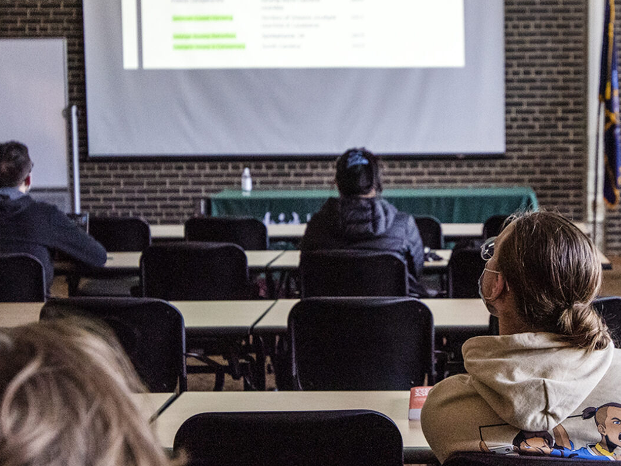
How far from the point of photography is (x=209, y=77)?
941cm

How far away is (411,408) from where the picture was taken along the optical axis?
2.44 m

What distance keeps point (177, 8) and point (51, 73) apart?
3.80 ft

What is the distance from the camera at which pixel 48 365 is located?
0.81 metres

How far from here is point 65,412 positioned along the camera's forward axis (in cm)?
79

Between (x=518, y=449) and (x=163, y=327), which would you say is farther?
(x=163, y=327)

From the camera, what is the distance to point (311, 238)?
4.57 meters

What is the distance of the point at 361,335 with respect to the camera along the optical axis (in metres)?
3.33

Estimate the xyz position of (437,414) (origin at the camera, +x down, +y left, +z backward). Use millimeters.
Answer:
(319, -224, -1896)

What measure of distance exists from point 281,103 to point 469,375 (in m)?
7.64

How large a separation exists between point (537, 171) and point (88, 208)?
12.9ft

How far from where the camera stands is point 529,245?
1888 millimetres

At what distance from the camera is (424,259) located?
503cm

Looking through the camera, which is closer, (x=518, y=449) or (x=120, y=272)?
(x=518, y=449)

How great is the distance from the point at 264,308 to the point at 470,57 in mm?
5761

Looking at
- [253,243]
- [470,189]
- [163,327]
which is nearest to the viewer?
[163,327]

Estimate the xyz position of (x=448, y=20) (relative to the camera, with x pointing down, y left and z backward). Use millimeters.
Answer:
(-1797, -1175, -9152)

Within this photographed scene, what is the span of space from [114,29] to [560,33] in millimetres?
3808

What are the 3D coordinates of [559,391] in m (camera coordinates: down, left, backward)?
(0.26, -0.41, -1.75)

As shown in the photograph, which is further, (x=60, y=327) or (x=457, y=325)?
(x=457, y=325)

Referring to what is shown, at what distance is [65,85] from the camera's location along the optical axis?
917cm

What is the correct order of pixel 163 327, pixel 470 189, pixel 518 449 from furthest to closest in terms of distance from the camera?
pixel 470 189 > pixel 163 327 > pixel 518 449

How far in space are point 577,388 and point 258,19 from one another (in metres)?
7.84
